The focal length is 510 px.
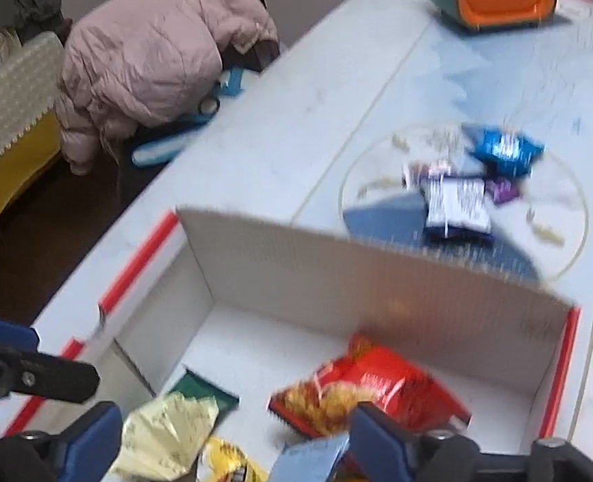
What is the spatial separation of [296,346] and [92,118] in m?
1.10

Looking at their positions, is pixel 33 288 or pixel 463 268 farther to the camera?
pixel 33 288

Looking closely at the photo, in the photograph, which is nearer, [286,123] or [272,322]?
[272,322]

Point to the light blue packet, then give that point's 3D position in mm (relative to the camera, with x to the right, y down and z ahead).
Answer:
(303, 479), at (7, 140, 278)

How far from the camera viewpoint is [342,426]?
28.9 cm

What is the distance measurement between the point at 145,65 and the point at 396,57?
2.128ft

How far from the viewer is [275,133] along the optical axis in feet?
2.01

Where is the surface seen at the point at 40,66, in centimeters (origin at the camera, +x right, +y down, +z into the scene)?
(-98.2, -71.6, 175.4)

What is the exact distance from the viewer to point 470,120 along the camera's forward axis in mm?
568

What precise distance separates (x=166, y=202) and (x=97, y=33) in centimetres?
83.7

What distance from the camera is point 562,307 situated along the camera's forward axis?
25.9cm

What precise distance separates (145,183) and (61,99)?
0.39 meters

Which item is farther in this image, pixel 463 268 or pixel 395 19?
pixel 395 19

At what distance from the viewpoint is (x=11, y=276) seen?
1.63 metres

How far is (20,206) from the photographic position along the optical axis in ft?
6.28

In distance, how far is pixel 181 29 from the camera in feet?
3.68

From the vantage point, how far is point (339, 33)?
791 millimetres

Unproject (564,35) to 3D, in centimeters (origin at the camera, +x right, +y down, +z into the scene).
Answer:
(43.8, -33.7, 69.7)
